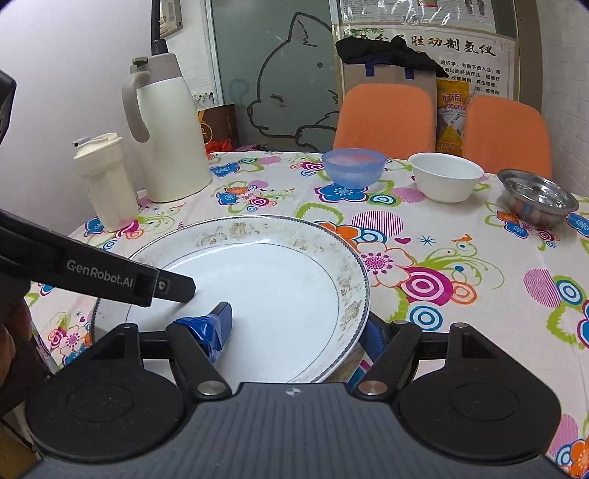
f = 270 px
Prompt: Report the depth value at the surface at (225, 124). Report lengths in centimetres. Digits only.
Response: 156

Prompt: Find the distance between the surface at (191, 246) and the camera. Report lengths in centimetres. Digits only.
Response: 20

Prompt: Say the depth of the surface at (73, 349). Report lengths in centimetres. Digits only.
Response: 18

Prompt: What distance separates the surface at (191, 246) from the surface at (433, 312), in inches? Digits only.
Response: 8

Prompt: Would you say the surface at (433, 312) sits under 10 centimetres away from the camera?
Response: No

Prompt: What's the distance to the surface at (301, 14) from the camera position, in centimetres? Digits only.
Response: 112

